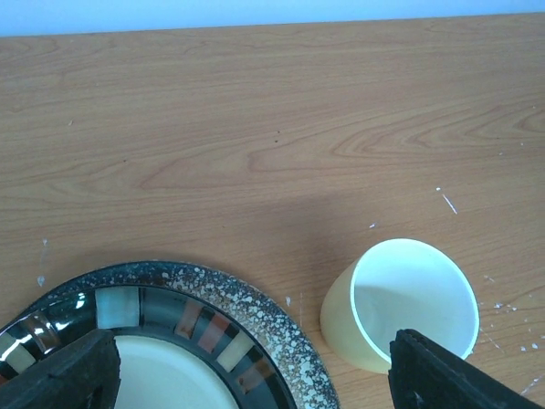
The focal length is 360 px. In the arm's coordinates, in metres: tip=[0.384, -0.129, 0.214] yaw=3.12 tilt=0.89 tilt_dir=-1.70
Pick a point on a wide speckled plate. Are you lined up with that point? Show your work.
Wide speckled plate: at (199, 309)
Spot straight below the gripper: (225, 375)
Error right in the picture ≈ -0.018 m
Error up in the picture ≈ 0.039 m
Picture right, in the arm's axes = (cos(yaw), sin(yaw)) = (cos(3.12), sin(3.12)) = (-1.000, 0.022)
Picture up, in the arm's axes = (-sin(yaw), cos(yaw)) = (-0.022, -1.000)
Move = error right * picture right + error up * picture up = -0.018 * (-1.000, 0.022) + 0.039 * (-0.022, -1.000) = (0.017, -0.039) m
Goal = tip + move = (0.384, -0.129) + (0.017, -0.039) = (0.401, -0.168) m
Distance to move = sqrt(0.017^2 + (-0.039)^2) = 0.043 m
Lined up (within 0.02 m)? 0.043 >= 0.02, so no
